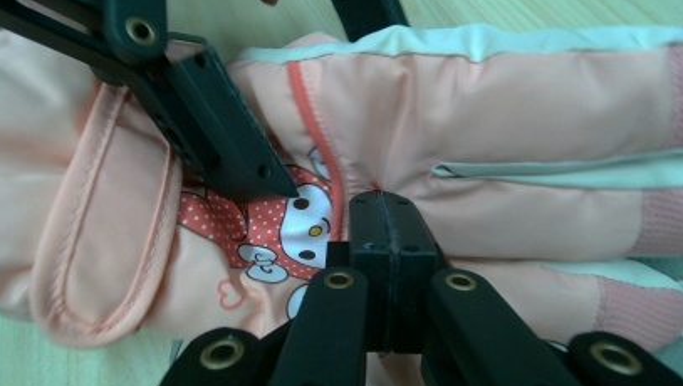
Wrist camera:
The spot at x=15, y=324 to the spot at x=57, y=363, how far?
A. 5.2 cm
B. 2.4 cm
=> B. 2.4 cm
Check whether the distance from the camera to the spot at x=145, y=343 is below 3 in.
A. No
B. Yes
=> A. No
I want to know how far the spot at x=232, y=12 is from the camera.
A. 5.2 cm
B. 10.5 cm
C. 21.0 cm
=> C. 21.0 cm
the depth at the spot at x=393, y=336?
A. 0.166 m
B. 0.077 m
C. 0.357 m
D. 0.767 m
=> B. 0.077 m
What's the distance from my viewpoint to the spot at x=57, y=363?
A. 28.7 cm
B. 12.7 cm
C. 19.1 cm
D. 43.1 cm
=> B. 12.7 cm
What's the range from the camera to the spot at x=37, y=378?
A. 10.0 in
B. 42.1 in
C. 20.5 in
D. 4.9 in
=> D. 4.9 in
